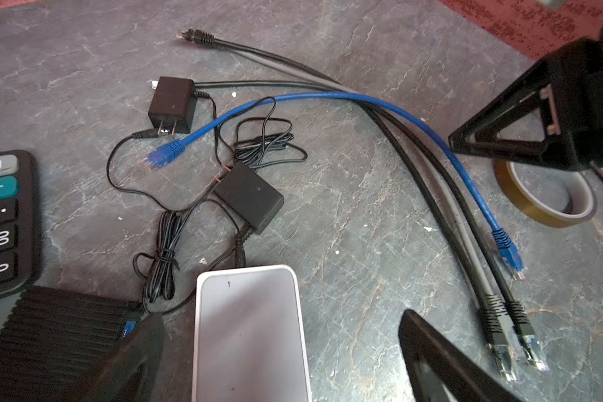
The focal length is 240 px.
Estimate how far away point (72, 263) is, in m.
0.183
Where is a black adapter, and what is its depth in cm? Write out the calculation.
Position in the image: (174, 99)
Edge pixels: (167, 133), (178, 78)
Span in pixels = sqrt((178 - 167)^2 + (133 - 78)^2) = 56 px
Actual span: about 5.5 cm
Distance from the camera = focal length * actual span / span in pixels = 240 * 5.5 / 56 = 23.6 cm
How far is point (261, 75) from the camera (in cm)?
30.4
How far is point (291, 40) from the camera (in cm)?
34.4
